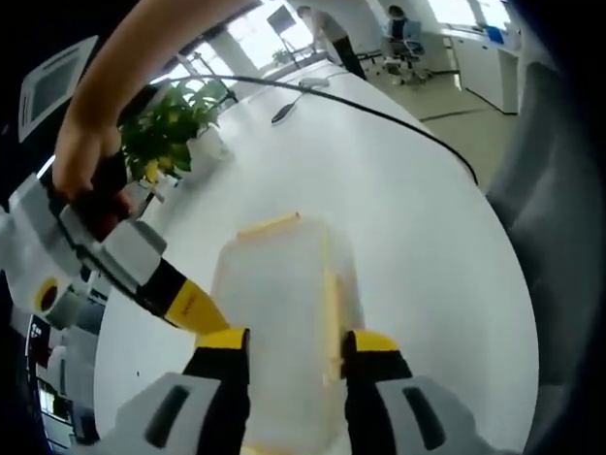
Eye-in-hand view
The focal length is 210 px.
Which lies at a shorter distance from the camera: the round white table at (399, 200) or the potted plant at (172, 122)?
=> The round white table sits closer.
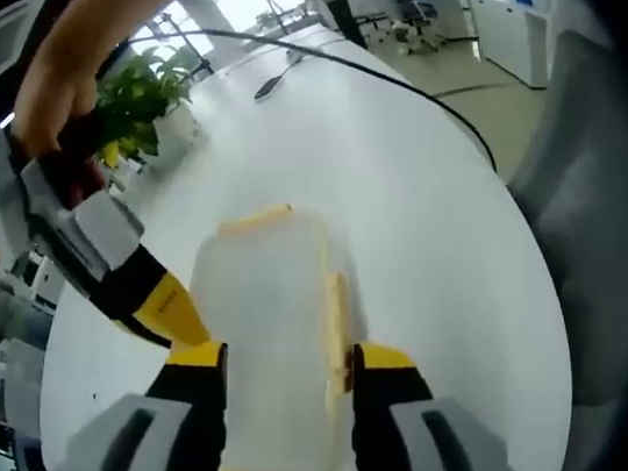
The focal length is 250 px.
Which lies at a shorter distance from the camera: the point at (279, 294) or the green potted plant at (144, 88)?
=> The point at (279, 294) sits closer.
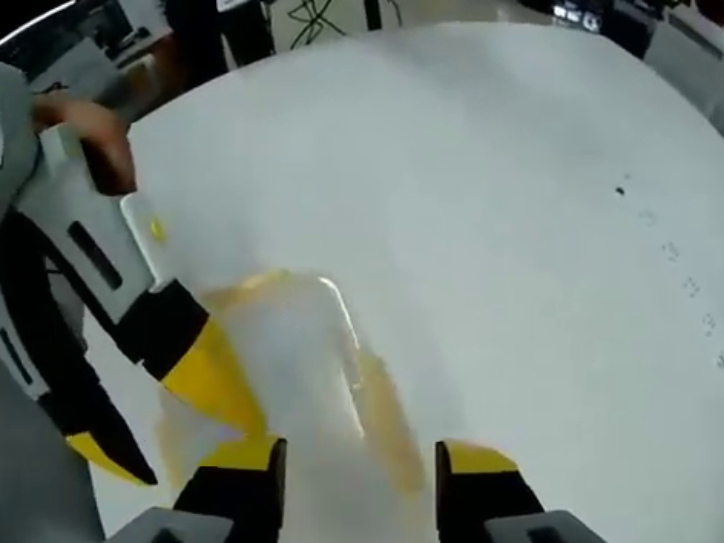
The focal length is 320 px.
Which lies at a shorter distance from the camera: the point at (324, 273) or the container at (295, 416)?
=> The container at (295, 416) sits closer.
